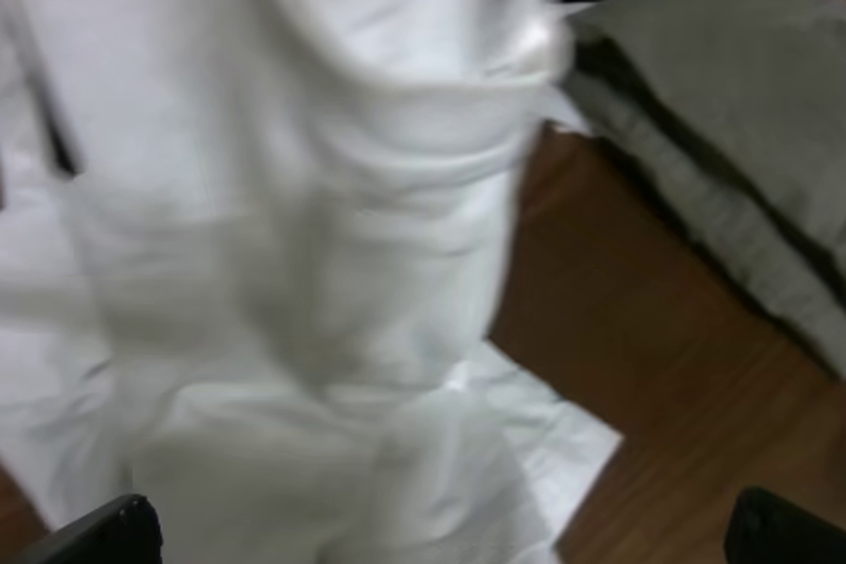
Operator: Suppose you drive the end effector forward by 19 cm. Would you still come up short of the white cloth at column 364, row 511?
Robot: no
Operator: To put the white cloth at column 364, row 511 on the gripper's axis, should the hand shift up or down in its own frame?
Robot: down
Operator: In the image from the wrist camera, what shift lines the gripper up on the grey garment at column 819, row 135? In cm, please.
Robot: right by 19.9 and up by 1.9
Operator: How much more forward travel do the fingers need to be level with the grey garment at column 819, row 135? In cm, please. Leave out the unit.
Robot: 24.4
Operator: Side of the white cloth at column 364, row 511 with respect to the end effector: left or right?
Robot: left
